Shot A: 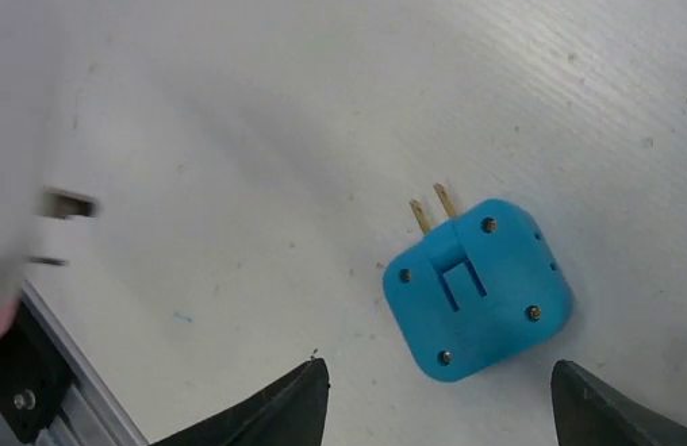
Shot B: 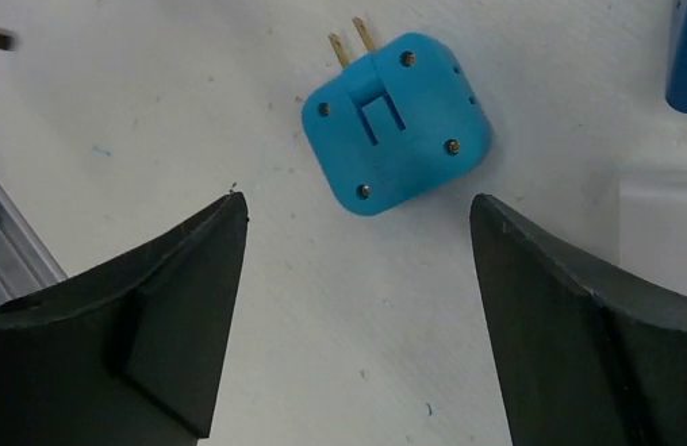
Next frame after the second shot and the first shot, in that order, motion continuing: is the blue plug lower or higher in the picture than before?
Lower.
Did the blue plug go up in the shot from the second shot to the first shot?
No.
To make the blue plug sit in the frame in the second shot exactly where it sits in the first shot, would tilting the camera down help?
No.
